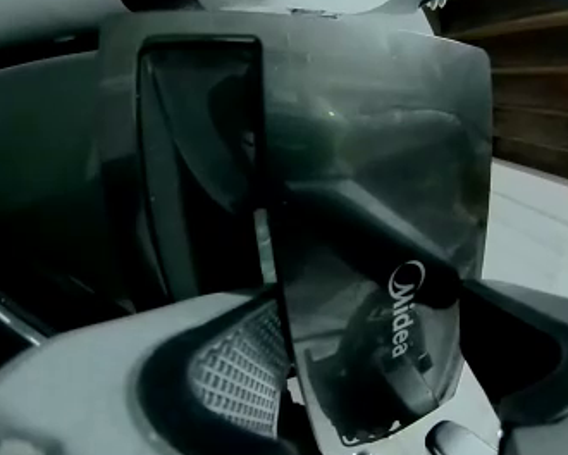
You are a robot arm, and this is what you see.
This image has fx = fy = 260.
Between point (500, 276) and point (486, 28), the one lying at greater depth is point (500, 276).
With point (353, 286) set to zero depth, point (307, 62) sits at -0.02 metres.
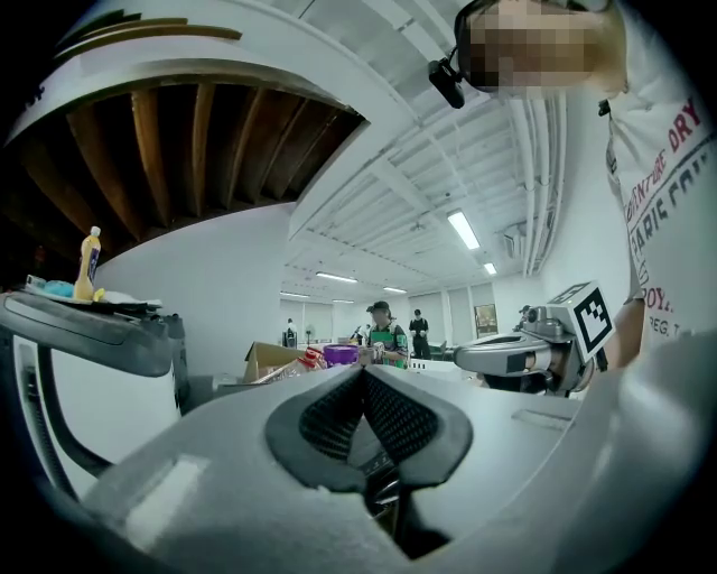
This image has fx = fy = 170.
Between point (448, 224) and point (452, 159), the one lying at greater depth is point (448, 224).
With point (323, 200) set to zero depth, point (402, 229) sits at 0.88 metres.
